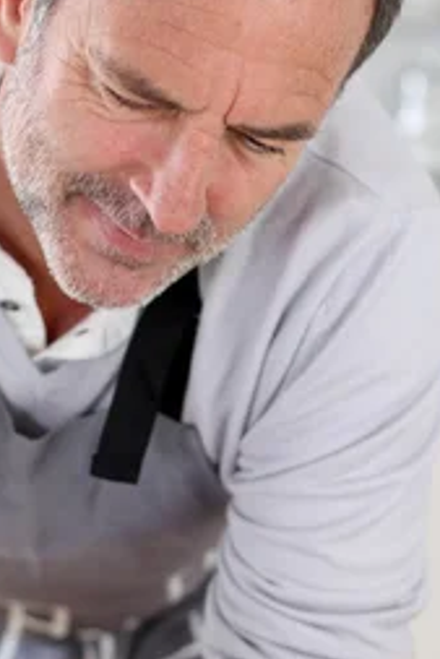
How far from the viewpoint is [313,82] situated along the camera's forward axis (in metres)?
1.20

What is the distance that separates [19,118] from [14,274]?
19cm

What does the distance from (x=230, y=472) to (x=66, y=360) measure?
14 centimetres

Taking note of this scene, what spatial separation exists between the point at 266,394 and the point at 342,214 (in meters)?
0.14

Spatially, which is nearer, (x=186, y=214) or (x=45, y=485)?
(x=186, y=214)

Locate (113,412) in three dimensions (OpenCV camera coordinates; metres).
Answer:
(-0.08, 0.06, 1.45)

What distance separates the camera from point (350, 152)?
1.46 metres

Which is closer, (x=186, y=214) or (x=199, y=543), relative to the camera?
(x=186, y=214)

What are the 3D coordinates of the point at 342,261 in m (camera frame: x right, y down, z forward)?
(0.08, -0.05, 1.39)

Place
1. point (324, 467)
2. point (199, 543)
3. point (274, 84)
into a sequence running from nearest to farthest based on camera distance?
point (274, 84) < point (324, 467) < point (199, 543)

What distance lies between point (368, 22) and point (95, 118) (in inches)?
7.2

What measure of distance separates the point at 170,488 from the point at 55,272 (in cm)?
27

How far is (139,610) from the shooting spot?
1715mm

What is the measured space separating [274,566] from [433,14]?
2.43 metres

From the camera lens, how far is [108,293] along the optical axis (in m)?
1.29

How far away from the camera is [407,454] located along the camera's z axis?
1.39 metres

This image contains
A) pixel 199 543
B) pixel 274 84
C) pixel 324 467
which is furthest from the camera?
pixel 199 543

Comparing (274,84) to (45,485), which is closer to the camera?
(274,84)

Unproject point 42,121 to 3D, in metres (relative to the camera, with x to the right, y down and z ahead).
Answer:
(-0.11, -0.13, 1.26)

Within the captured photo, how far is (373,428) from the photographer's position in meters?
1.38

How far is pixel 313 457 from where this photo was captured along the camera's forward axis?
138 centimetres

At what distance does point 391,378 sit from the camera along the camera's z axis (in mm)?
1386

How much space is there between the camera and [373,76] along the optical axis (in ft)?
12.1
